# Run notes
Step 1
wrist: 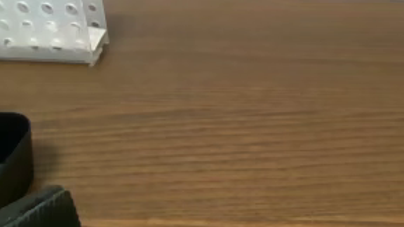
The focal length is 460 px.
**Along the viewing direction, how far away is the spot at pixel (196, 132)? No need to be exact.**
39 cm

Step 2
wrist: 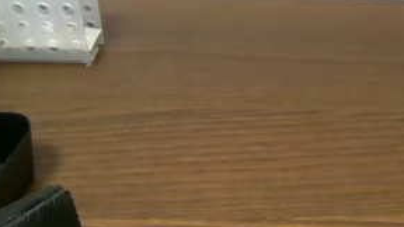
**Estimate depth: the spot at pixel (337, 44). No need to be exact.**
50 cm

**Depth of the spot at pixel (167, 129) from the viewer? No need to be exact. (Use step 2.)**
40 cm

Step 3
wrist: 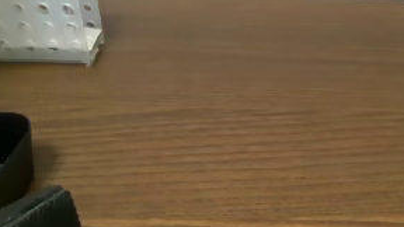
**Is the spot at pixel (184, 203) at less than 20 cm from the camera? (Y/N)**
N

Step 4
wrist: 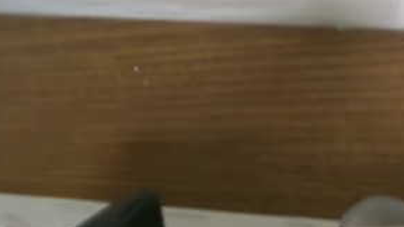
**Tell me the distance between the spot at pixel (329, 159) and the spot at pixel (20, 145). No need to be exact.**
16 cm

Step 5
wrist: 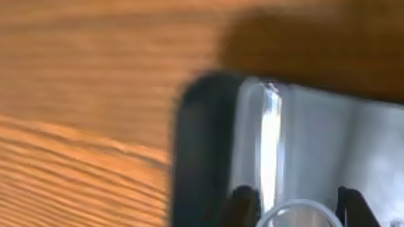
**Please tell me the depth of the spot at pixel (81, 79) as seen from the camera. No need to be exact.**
26 cm

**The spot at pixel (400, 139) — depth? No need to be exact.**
18 cm

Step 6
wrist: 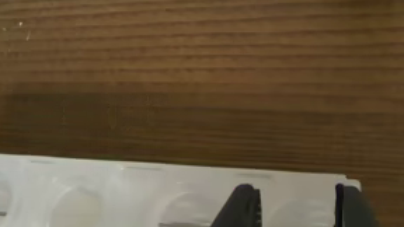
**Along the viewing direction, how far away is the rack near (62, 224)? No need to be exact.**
13 cm

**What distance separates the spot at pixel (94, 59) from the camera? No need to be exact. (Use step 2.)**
49 cm

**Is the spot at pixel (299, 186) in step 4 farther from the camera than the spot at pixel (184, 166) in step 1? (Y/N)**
N

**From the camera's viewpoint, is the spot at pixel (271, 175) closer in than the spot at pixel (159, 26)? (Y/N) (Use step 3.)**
Y

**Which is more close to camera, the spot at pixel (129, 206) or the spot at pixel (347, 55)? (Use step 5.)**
the spot at pixel (347, 55)

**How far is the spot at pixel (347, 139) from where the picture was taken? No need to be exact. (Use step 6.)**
22 cm

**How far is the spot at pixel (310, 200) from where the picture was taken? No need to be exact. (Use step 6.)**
12 cm

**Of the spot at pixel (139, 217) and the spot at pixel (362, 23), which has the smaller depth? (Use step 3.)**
the spot at pixel (139, 217)

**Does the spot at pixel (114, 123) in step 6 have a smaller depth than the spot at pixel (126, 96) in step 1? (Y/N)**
Y

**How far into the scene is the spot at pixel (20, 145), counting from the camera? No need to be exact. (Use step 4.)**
26 cm

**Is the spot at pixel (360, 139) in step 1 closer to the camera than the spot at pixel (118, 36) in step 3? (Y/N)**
Y

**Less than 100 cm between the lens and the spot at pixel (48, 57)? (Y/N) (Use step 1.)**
Y

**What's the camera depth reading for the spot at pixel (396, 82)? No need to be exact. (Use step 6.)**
23 cm

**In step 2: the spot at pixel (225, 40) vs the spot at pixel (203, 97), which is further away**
the spot at pixel (225, 40)

